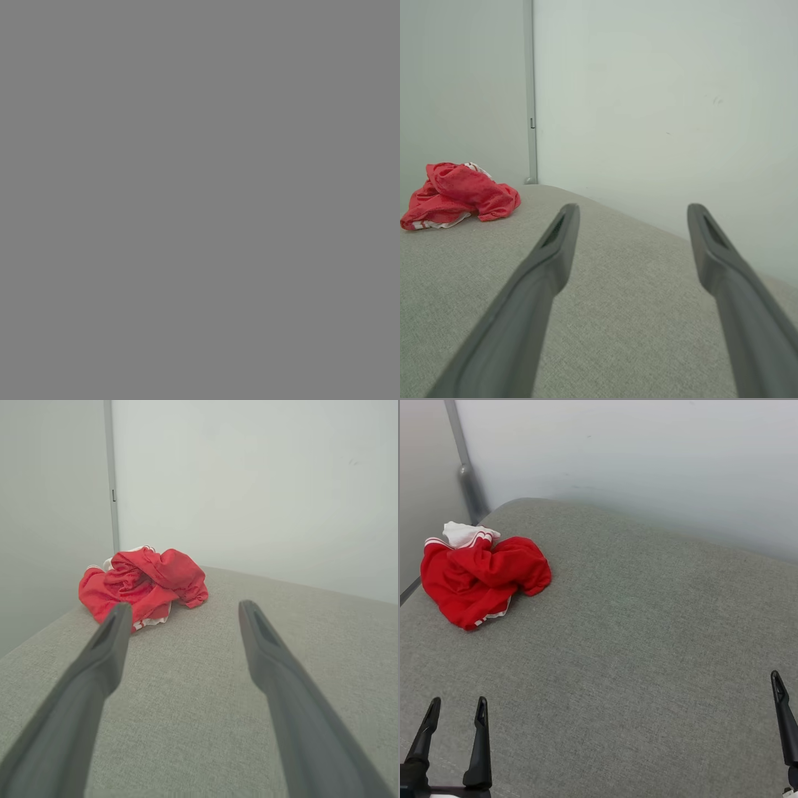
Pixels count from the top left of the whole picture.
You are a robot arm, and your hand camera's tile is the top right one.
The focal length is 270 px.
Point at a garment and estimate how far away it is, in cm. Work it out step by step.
Pixel: (458, 196)
Opposite edges: (458, 164), (461, 222)
Apparent span = sqrt((461 - 458)^2 + (222 - 164)^2) = 58 px
Physical span: about 9.8 cm
Distance = focal length * physical span / apparent span = 270 * 9.8 / 58 = 45.6 cm
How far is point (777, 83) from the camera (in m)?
0.504
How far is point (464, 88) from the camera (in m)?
0.756
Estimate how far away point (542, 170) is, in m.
1.019
